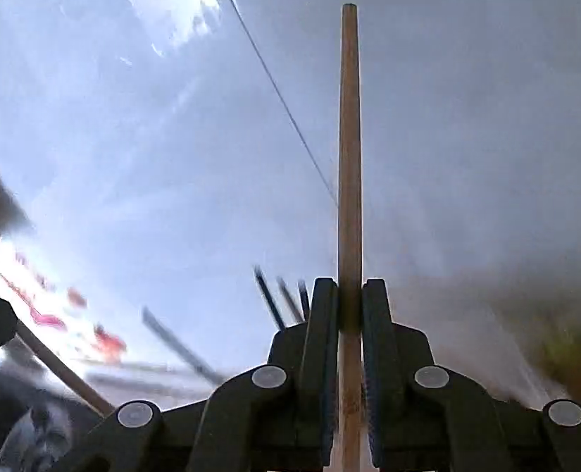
Input: The spot at <329, 230> vs the spot at <479, 13>, which is nearer the lens?
Output: spot at <479, 13>
Input: The spot at <27, 118> vs the spot at <22, 23>, which is nearer the lens?
Output: spot at <22, 23>
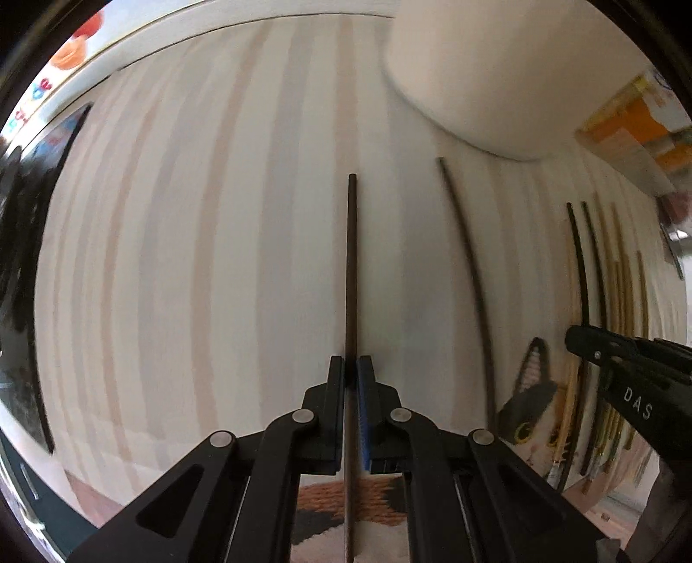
Input: The spot at <399, 428> vs the spot at <290, 315>, which is nearer the lens?
Output: spot at <399, 428>
Input: The spot at <459, 129> vs the spot at <526, 101>, which is nearer the lens?
Output: spot at <526, 101>
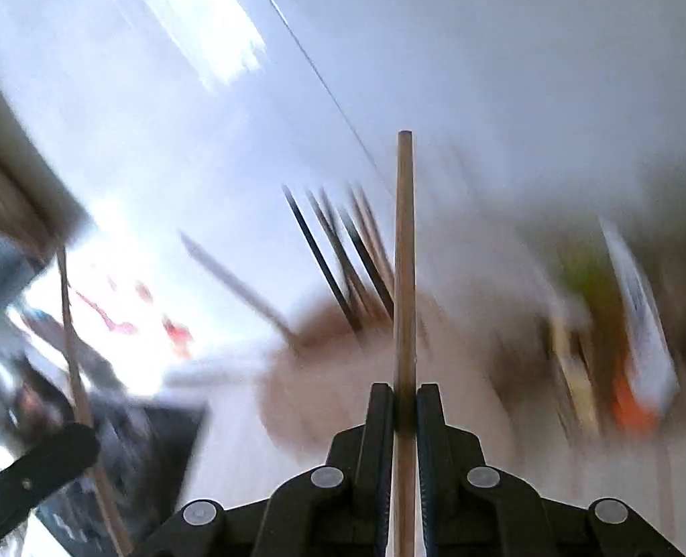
Input: The spot at <209, 88> vs the spot at <374, 68>, which is nearer the lens?
Output: spot at <374, 68>
Input: The spot at <550, 214> vs the spot at <471, 523>, which is nearer the lens?
Output: spot at <471, 523>
